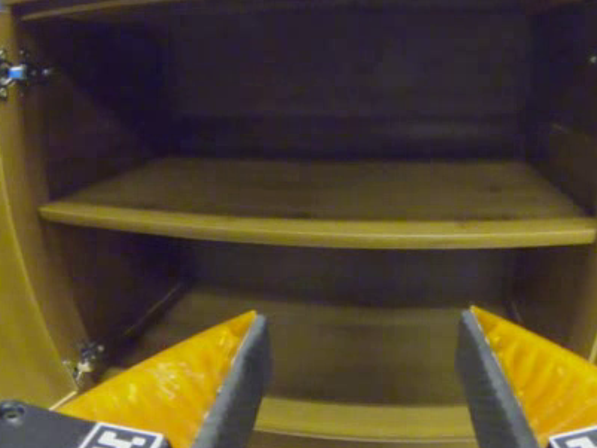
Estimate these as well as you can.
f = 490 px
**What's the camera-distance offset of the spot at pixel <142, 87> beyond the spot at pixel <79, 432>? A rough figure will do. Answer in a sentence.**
Behind the spot at pixel <79, 432>, at a greater camera distance, sits the spot at pixel <142, 87>, by 51 centimeters.

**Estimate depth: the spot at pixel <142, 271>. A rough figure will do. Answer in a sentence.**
The distance from the camera to the spot at pixel <142, 271> is 66 centimeters.

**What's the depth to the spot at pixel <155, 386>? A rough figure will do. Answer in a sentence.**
The spot at pixel <155, 386> appears at a camera distance of 11 centimeters.

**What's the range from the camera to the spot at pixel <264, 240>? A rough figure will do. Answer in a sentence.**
The spot at pixel <264, 240> has a depth from the camera of 37 centimeters.

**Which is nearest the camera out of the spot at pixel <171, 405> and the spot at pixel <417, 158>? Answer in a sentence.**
The spot at pixel <171, 405> and the spot at pixel <417, 158> differ in depth, and the closer of them is the spot at pixel <171, 405>.

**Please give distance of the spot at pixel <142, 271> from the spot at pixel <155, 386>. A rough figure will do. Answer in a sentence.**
distance from the spot at pixel <142, 271> to the spot at pixel <155, 386> is roughly 58 centimeters

